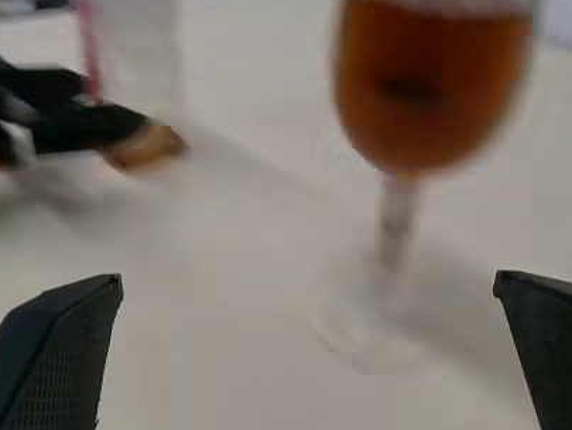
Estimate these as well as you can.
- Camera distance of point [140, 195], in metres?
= 0.365
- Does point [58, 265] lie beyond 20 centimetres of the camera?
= yes
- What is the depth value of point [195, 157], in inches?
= 15.9
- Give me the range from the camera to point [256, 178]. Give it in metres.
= 0.387
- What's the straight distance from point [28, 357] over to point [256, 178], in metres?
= 0.325
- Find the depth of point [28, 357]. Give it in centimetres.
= 6.4
